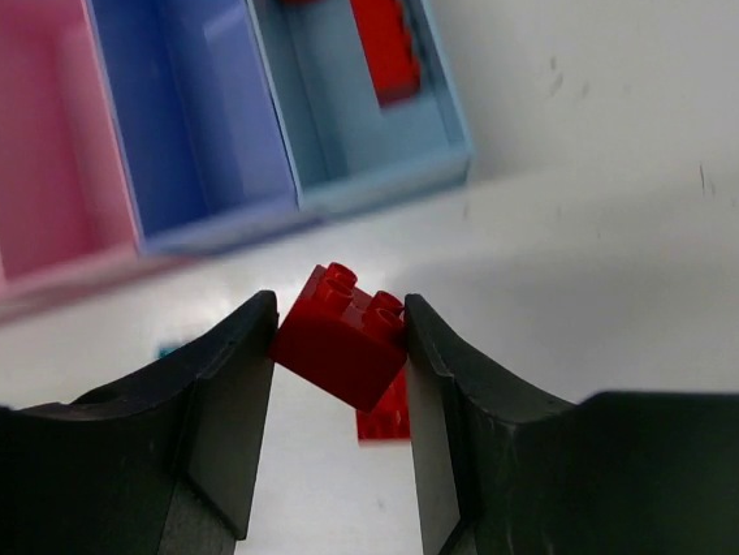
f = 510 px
the glossy red studded brick at (340, 338) measured width:
3.1 centimeters.
